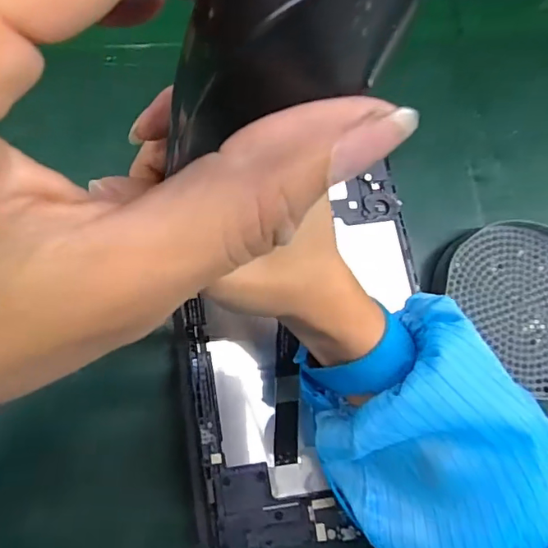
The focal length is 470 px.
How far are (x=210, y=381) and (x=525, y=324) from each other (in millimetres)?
218

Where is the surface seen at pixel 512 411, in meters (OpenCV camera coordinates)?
(0.089, 0.052, 0.212)

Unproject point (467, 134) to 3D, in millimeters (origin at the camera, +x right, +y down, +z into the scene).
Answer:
(142, -110, 386)

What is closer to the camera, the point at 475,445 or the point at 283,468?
the point at 475,445

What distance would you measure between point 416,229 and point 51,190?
322 millimetres

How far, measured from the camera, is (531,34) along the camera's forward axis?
0.417m

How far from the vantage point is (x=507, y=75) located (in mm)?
400

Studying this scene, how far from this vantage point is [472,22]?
41.3cm

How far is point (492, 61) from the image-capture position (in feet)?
1.312

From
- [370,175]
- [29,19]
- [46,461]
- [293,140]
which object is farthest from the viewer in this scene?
[370,175]

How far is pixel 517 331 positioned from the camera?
356 mm

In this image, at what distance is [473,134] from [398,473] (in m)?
0.262

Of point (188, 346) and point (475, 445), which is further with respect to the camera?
point (188, 346)

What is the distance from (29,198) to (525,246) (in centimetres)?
36.3

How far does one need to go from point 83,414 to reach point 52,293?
25.3 cm

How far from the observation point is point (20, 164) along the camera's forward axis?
0.063 meters

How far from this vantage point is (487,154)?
1.263 ft

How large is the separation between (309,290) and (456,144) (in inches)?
9.68

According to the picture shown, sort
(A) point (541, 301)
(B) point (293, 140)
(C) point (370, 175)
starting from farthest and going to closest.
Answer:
1. (A) point (541, 301)
2. (C) point (370, 175)
3. (B) point (293, 140)

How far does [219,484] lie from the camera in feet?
0.912

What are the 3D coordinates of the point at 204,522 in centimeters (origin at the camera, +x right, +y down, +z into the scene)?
(-4.3, 13.6, 27.6)

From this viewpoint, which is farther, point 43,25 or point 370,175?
point 370,175

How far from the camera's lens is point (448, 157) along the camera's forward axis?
37.7 centimetres
